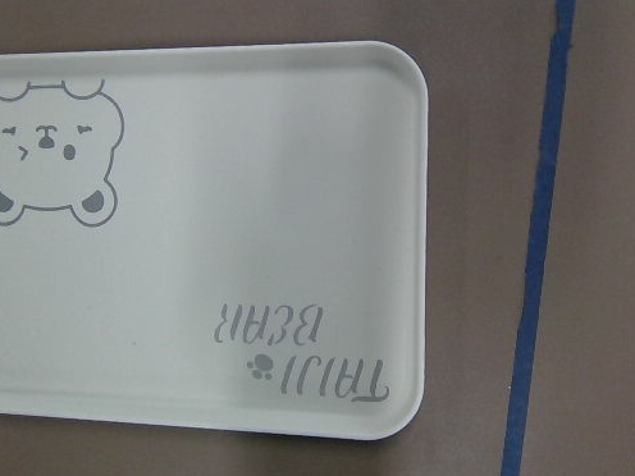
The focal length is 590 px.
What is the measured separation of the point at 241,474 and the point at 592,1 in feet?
1.10

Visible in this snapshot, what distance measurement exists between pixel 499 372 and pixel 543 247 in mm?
74

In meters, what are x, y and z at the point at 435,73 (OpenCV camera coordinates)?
(0.066, -0.092, 0.330)

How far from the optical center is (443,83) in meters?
0.33

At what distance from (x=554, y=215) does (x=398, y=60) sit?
4.76 inches

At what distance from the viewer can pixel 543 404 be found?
32.9 centimetres

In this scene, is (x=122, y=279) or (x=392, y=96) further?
(x=122, y=279)

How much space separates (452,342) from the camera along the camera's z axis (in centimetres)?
33.5

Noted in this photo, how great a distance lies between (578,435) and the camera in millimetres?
326

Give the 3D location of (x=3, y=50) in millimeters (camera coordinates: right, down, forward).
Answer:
(-199, -119, 374)

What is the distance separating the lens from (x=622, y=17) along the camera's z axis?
313 mm

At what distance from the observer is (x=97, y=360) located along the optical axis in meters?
0.37

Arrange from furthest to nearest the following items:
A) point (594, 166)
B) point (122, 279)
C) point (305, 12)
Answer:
point (122, 279) → point (305, 12) → point (594, 166)

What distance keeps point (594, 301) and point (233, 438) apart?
0.729ft

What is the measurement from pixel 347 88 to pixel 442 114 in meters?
0.06

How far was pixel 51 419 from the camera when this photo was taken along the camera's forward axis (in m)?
0.38

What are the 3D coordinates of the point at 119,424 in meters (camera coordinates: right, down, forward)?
(-0.123, 0.116, 0.370)

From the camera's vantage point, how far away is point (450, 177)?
1.086 ft

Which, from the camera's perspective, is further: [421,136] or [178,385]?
[178,385]

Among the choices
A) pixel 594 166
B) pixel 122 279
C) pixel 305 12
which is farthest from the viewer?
pixel 122 279

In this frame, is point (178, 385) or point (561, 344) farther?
point (178, 385)

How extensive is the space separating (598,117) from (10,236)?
1.168 feet

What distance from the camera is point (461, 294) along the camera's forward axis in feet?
1.09
